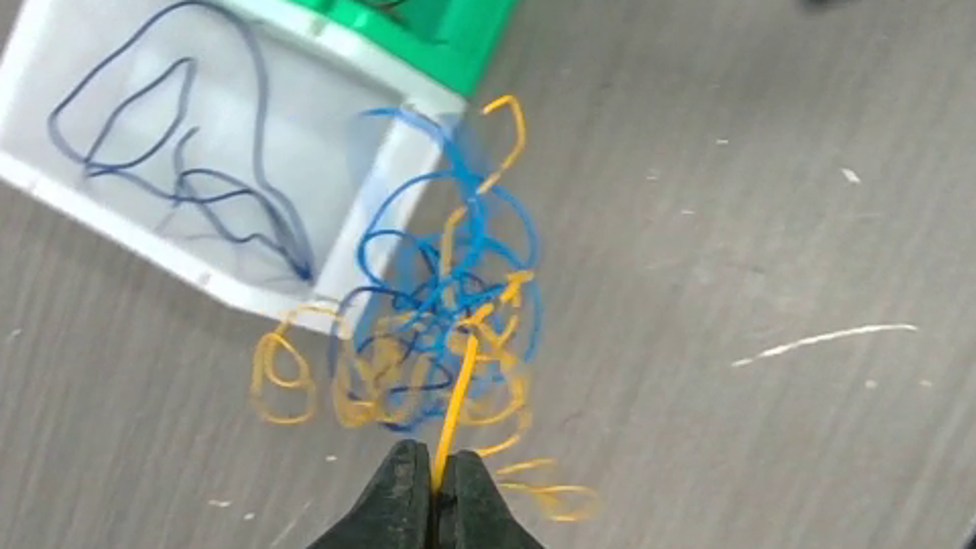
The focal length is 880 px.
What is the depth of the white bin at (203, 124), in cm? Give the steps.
True size ≈ 17.2 cm
Opposite edges: (12, 29), (374, 210)
Size in the image = √((374 - 12)² + (210 - 29)²) = 405 px
Depth = focal length · true size / size in the image = 880 · 17.2 / 405 = 37.4 cm
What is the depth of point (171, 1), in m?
0.41
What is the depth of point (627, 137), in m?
0.41
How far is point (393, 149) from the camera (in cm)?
38.4
